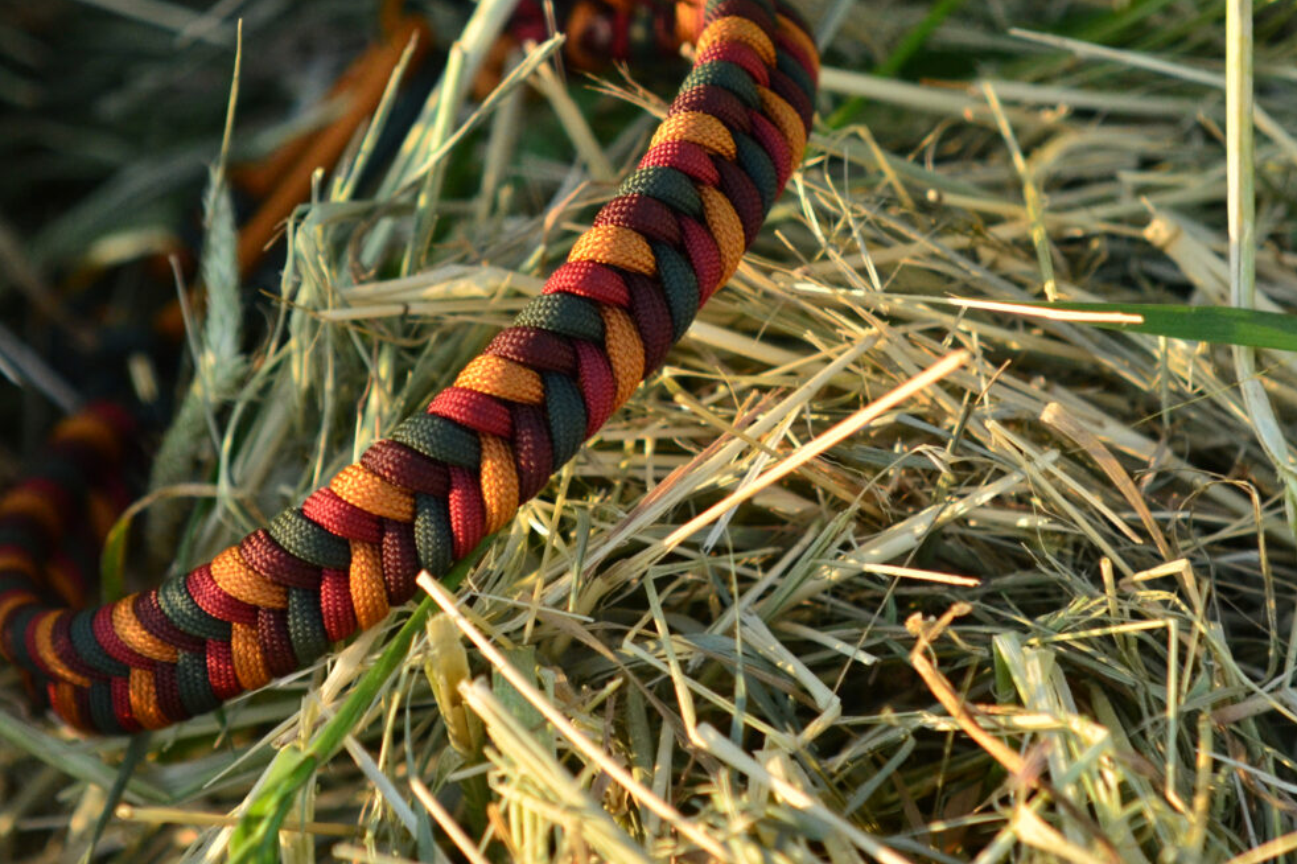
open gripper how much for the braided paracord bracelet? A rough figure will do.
13 mm.

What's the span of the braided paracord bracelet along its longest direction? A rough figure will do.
95 mm.

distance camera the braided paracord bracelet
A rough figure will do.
147 mm.

